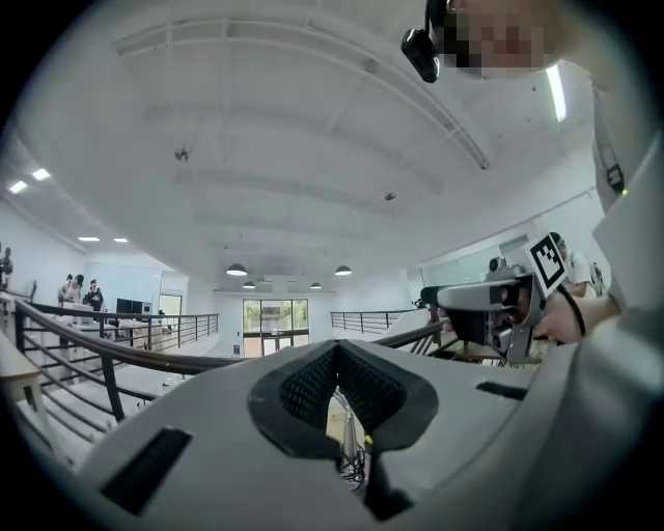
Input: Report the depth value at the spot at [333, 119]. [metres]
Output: 1.824
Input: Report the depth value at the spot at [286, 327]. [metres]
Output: 7.580
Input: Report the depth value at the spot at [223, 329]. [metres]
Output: 6.434
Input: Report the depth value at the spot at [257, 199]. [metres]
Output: 3.397
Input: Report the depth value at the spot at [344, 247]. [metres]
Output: 6.056
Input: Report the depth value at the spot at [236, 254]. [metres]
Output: 5.671
